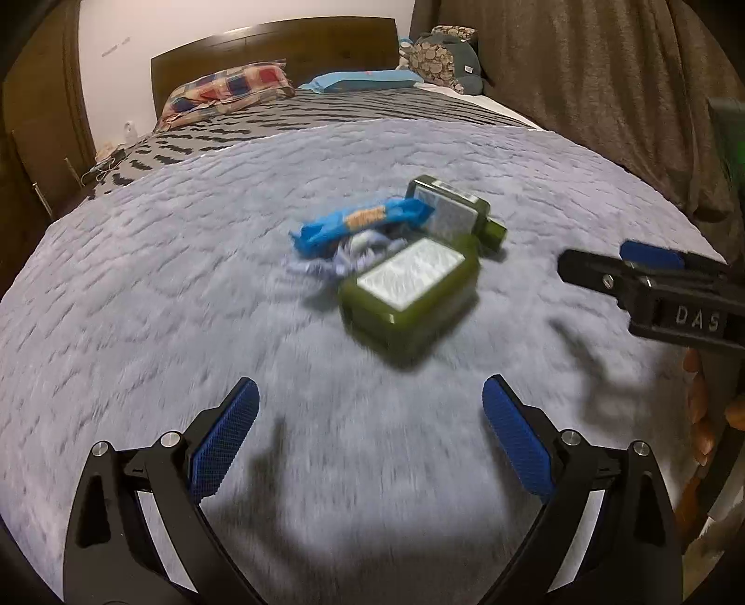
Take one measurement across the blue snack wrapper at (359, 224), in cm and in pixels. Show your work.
Actual span ≈ 9.4 cm
Edge pixels: (294, 244), (427, 204)
Span in the image = sqrt((427 - 294)^2 + (244 - 204)^2) = 139 px
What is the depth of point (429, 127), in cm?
47.5
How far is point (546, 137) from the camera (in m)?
0.57
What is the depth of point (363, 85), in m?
1.07
